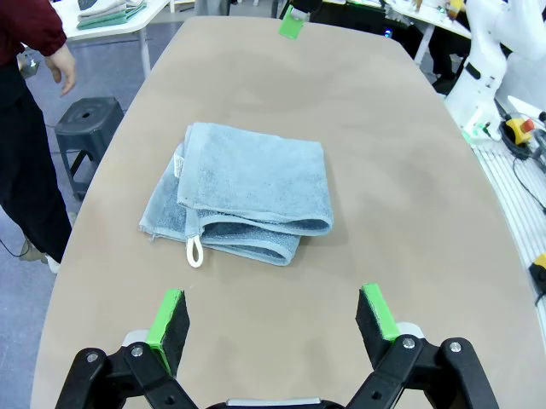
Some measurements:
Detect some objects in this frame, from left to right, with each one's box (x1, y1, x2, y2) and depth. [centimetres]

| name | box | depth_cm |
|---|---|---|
| gray plastic stool | [55, 97, 124, 200] | 108.9 |
| folded green towel | [77, 3, 146, 30] | 67.8 |
| light blue towel | [140, 123, 333, 265] | 33.5 |

